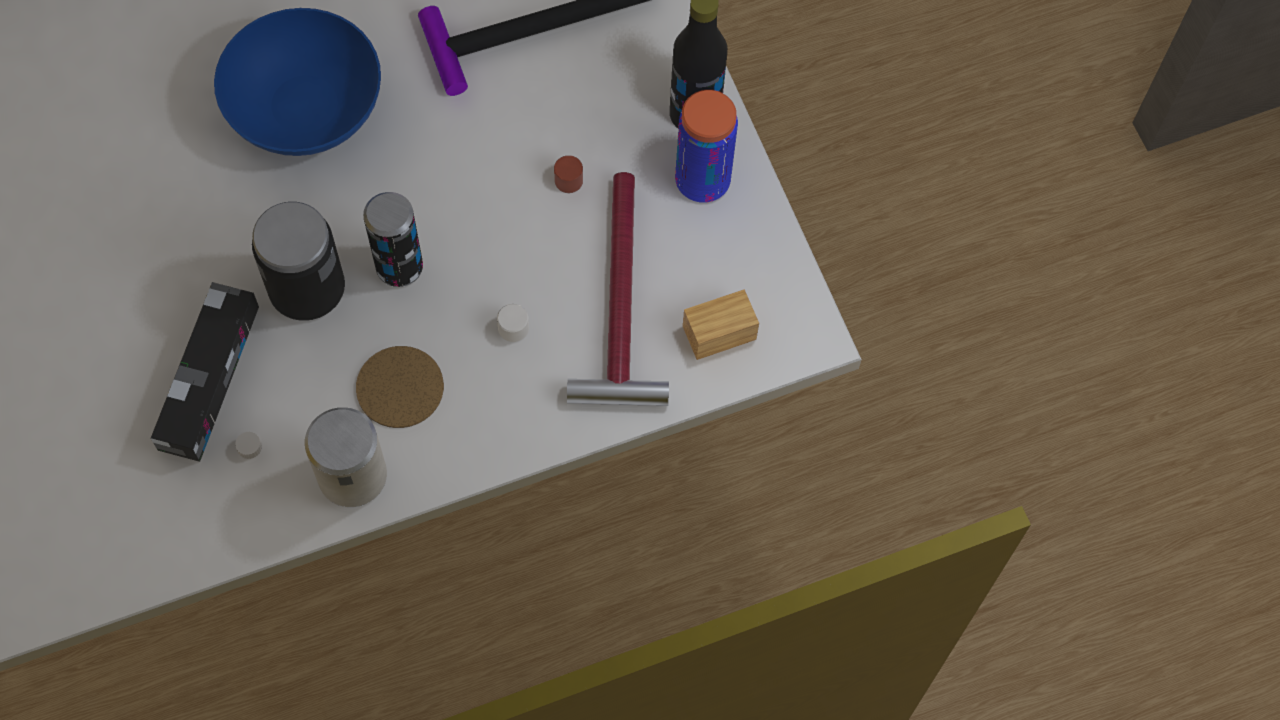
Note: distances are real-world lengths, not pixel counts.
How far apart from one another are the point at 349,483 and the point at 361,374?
16.9cm

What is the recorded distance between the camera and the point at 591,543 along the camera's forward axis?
3055mm

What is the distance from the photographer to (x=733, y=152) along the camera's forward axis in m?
2.205

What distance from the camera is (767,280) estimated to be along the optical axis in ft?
7.352

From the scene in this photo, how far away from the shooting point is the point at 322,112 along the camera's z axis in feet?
7.580

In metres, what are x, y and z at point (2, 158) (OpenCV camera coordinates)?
(-0.728, -0.230, 2.284)

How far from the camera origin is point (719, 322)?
2171 mm

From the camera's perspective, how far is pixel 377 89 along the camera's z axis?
2259mm

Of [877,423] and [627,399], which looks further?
[877,423]

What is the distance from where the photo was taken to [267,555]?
210.6 centimetres

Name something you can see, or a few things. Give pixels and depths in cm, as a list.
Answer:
- cylinder (568, 174): 225.4 cm
- hammer (501, 33): 233.3 cm

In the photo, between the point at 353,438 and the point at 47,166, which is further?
the point at 47,166

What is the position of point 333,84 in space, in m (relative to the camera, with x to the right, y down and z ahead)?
(-0.356, -0.320, 2.325)

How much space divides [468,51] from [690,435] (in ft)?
3.174

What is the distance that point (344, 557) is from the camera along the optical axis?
3.039m

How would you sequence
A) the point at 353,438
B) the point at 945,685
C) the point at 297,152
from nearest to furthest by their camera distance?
the point at 353,438, the point at 297,152, the point at 945,685

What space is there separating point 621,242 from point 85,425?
61.6 cm

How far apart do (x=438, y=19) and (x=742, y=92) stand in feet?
3.644
